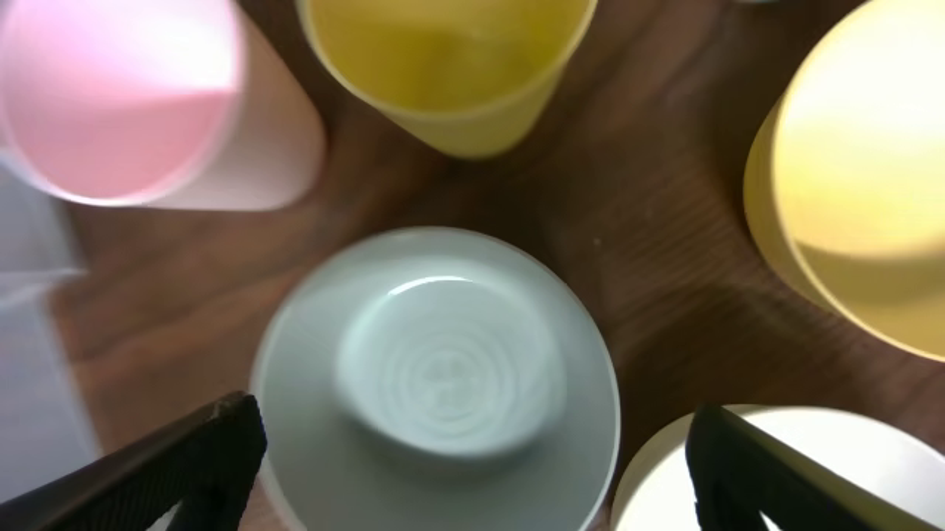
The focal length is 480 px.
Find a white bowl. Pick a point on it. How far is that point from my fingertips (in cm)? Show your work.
Where the fingertips would meet: pixel (467, 439), depth ≈ 9.5 cm
White bowl: pixel (434, 384), depth ≈ 20.2 cm
Forward = object depth − fingertip depth = 20.2 − 9.5 = 10.7 cm
Right of the fingertips ≈ -1.4 cm
Down from the fingertips ≈ 1.6 cm
Distance = √(forward² + right² + down²) = √(10.7² + (-1.4)² + 1.6²) = 10.9 cm
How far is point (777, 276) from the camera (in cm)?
18.9
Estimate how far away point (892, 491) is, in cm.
16.3
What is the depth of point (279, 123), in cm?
15.6
